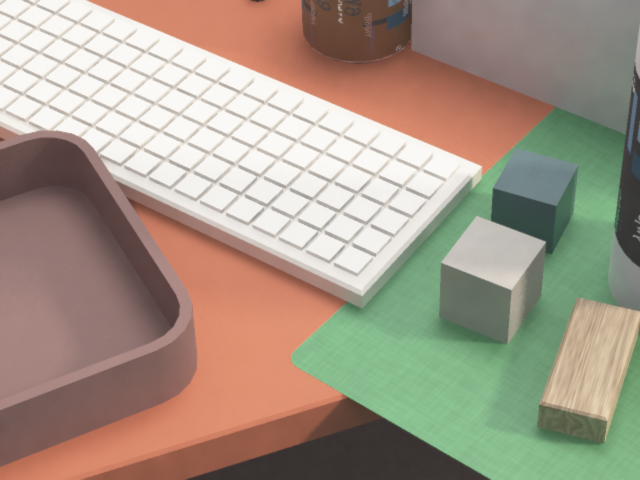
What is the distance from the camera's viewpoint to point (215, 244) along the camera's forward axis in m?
1.05

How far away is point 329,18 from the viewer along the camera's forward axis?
3.765ft

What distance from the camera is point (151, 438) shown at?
946 millimetres

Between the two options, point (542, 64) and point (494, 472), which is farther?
point (542, 64)

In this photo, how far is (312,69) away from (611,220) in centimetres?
23.0

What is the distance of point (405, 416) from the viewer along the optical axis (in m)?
0.95

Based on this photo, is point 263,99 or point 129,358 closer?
point 129,358

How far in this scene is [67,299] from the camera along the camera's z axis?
1017 millimetres

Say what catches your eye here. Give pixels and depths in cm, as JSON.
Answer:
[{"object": "keyboard", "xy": [228, 145], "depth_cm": 108.9}, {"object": "block", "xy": [589, 370], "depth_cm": 94.6}]

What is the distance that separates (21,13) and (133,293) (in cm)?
26.7

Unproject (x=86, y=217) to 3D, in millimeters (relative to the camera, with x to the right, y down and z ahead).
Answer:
(-139, -13, 1066)

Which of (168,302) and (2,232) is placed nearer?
(168,302)

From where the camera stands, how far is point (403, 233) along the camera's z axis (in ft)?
3.39

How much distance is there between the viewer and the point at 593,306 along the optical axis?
0.98 metres

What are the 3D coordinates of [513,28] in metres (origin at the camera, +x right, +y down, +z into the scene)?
(0.120, -0.131, 1.116)

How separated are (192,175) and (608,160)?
0.832 ft

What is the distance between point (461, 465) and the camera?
1.85 metres

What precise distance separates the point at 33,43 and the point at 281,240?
0.25 metres
